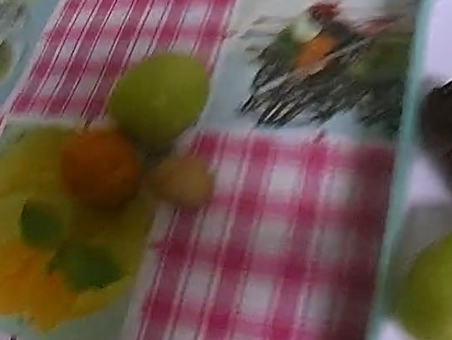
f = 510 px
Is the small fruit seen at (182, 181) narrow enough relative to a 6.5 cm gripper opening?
yes
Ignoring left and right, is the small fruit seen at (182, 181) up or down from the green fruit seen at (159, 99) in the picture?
down
